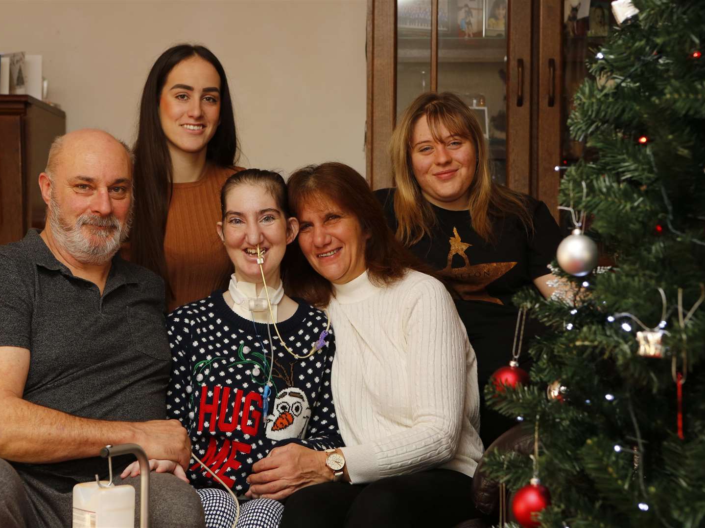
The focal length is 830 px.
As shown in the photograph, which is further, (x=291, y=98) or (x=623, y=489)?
(x=291, y=98)

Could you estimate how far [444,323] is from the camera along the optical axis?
1.85 metres

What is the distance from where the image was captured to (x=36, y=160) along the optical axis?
3.05m

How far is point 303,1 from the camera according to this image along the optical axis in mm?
3468

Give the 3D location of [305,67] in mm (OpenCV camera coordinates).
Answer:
(-196, -828, 3483)

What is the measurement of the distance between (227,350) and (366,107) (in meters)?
1.62

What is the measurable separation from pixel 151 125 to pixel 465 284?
973mm

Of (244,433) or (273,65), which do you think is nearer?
(244,433)

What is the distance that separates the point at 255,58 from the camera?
3474mm

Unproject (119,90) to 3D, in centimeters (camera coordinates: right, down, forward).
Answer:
(-98, -73, 346)

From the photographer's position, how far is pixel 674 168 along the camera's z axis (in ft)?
3.59

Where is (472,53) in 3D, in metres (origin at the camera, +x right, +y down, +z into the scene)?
(0.46, -0.81, 3.21)

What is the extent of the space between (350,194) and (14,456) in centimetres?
94

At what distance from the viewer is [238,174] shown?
2.04 metres

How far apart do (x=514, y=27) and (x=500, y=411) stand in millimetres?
2218

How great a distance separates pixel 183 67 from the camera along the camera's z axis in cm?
231

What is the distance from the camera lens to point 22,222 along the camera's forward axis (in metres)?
3.00

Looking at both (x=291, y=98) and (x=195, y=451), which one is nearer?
(x=195, y=451)

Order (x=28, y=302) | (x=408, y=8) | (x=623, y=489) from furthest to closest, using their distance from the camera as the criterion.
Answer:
(x=408, y=8) → (x=28, y=302) → (x=623, y=489)

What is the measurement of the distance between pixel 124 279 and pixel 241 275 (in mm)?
276

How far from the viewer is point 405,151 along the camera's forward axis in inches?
90.7

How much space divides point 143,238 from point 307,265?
447mm

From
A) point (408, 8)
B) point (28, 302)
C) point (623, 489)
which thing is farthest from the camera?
point (408, 8)
